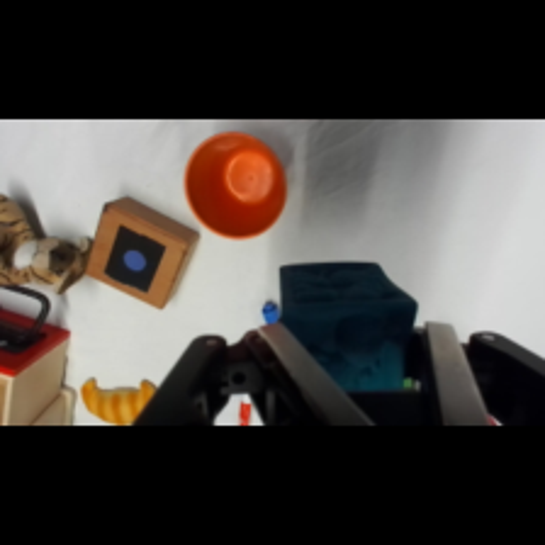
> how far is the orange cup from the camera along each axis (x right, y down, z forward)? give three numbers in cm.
(-3.9, -9.3, 29.6)
